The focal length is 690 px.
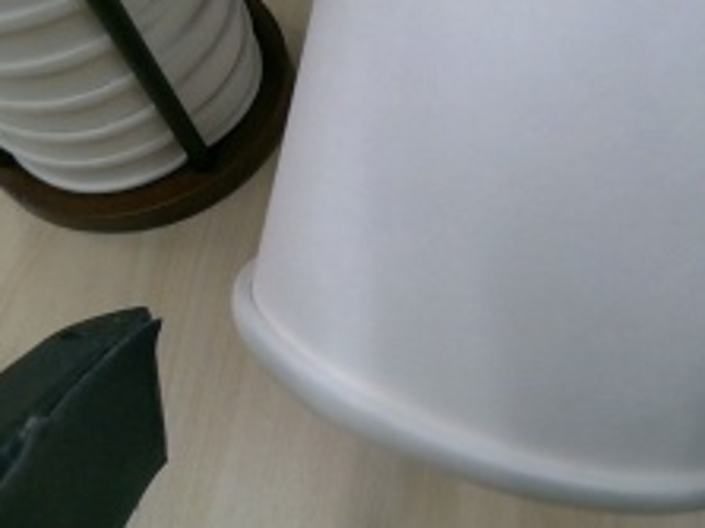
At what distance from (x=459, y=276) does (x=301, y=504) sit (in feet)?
0.454

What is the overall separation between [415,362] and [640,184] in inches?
1.04

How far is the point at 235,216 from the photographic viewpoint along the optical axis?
0.228m

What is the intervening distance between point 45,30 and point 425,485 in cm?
14.5

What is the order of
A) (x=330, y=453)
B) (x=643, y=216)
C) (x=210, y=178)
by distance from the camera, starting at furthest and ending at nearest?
1. (x=210, y=178)
2. (x=330, y=453)
3. (x=643, y=216)

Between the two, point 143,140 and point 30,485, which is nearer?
point 30,485

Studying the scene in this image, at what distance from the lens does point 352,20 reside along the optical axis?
7.1cm

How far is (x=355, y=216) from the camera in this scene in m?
0.069

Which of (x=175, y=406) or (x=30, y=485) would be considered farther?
(x=175, y=406)

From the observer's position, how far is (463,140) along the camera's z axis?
63 mm

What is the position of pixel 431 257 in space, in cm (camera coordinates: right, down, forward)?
(0.8, -0.1, 6.5)

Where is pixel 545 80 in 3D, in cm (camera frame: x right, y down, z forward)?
(1.7, -1.6, 6.0)

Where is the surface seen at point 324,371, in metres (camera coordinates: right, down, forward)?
(-0.003, 0.011, 0.070)

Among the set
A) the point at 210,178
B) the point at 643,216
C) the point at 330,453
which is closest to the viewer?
the point at 643,216

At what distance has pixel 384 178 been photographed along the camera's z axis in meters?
0.067

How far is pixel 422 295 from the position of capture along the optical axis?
0.065 m

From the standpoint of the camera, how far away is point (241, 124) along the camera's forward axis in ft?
0.750

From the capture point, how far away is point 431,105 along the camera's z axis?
6.4 centimetres

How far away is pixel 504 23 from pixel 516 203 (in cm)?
1.6

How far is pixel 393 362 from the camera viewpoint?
6.6 centimetres

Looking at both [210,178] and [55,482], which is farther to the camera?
[210,178]

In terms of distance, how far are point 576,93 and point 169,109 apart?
5.94 inches
